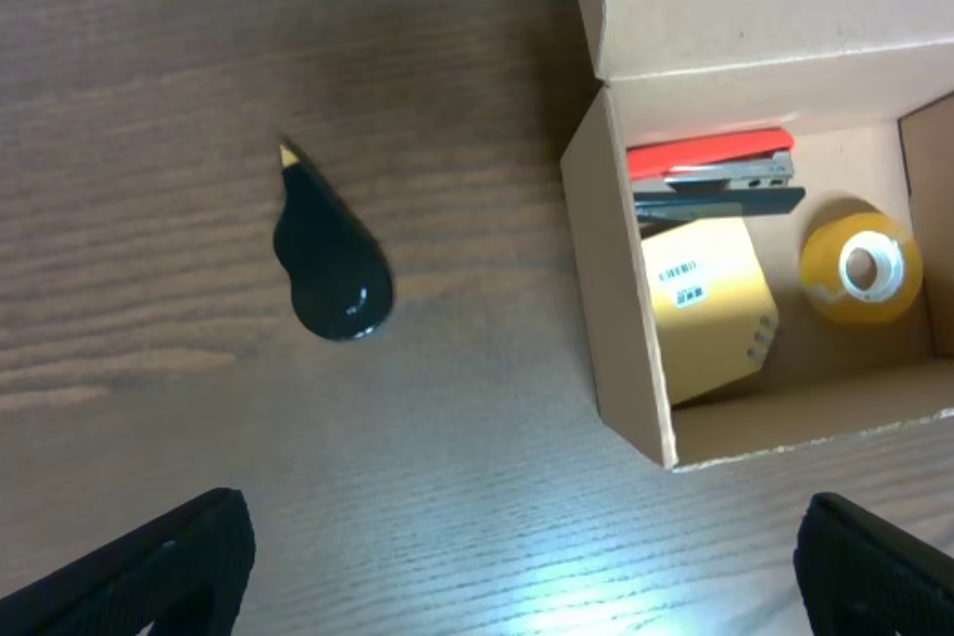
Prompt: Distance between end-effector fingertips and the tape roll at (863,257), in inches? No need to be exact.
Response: 11 inches

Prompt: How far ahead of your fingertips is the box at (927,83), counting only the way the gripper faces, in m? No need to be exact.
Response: 0.21 metres

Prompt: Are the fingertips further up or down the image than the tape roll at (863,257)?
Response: down

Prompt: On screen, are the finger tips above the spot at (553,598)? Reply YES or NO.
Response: YES

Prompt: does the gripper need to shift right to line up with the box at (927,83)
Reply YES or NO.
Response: YES

